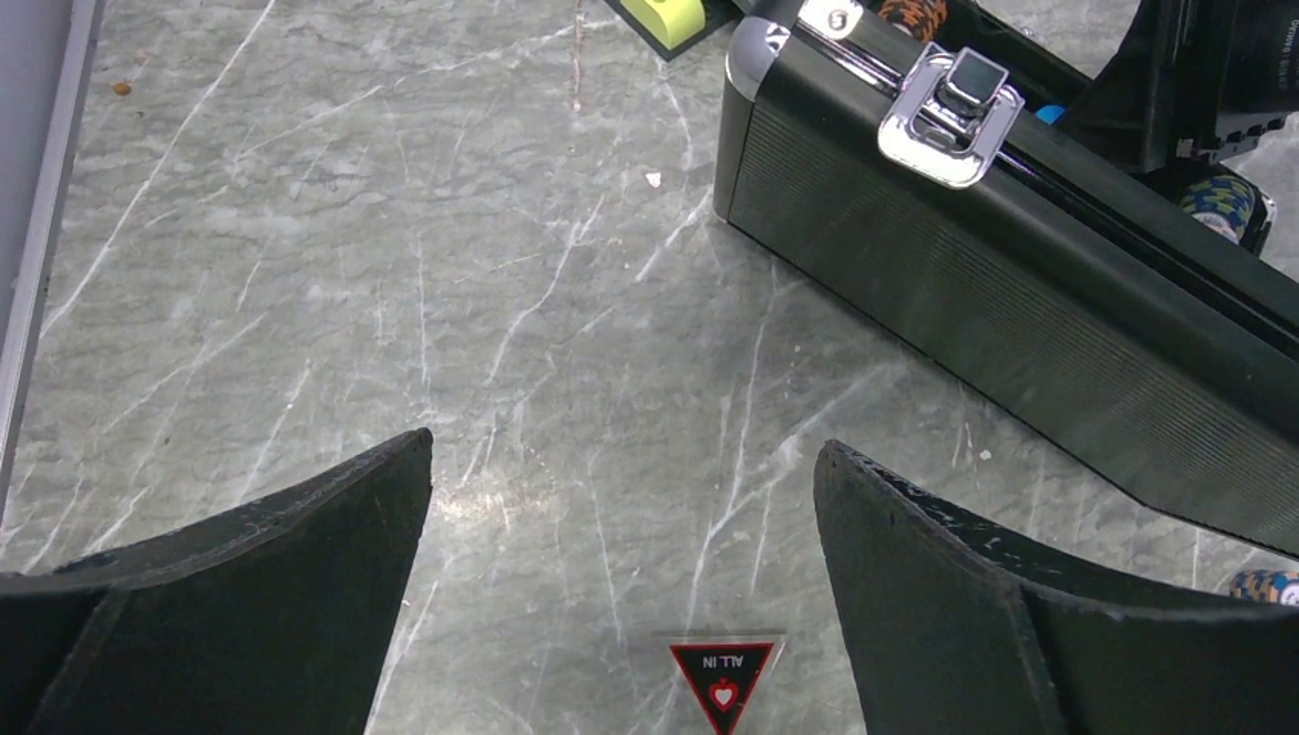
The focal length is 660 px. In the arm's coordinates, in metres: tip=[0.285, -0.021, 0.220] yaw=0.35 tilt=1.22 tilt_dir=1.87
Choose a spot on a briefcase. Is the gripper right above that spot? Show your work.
Briefcase: pixel (1020, 256)
Where the gripper would land: (578, 531)
Gap right in the picture ≈ 0.104 m
Gap up in the picture ≈ 0.054 m
Picture right, in the arm's axes = (cos(yaw), sin(yaw)) = (cos(0.35), sin(0.35)) = (0.939, 0.343)
Picture up, in the arm's axes = (-sin(yaw), cos(yaw)) = (-0.343, 0.939)
Move = gap right * picture right + gap up * picture up = 0.104 * (0.939, 0.343) + 0.054 * (-0.343, 0.939) = (0.079, 0.086) m
Goal = tip + move = (0.285, -0.021) + (0.079, 0.086) = (0.364, 0.065) m
Length of the move = sqrt(0.079^2 + 0.086^2) = 0.117 m
Lined up (within 0.02 m)? 0.117 >= 0.02, so no
